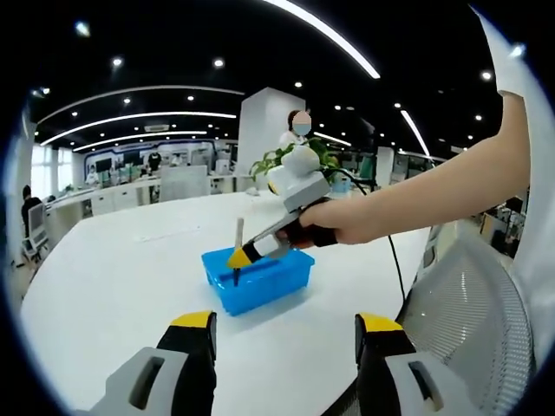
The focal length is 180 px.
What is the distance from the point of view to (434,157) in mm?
3652

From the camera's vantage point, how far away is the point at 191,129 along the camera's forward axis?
4156mm

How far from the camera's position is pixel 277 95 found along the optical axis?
270.9 cm

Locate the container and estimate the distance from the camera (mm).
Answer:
(257, 279), 242 mm

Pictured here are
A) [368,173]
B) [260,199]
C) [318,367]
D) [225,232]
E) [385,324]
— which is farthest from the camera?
[368,173]

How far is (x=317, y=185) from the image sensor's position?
0.713ft

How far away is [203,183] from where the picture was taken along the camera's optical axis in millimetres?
1519

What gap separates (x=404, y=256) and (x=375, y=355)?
1.613 ft

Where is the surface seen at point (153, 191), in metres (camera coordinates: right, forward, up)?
(-2.745, 3.011, 0.715)

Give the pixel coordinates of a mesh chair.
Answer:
(468,321)

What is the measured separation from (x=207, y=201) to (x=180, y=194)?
70.5 centimetres

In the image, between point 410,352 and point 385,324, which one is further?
point 385,324

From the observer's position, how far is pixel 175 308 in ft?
0.76

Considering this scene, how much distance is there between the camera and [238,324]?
224mm

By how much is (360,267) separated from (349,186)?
0.53m

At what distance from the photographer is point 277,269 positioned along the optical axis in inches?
14.53

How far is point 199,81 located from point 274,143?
203.8 centimetres

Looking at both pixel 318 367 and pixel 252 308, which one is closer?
pixel 318 367

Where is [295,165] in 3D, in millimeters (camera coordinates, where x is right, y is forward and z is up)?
(10, 214, 75)
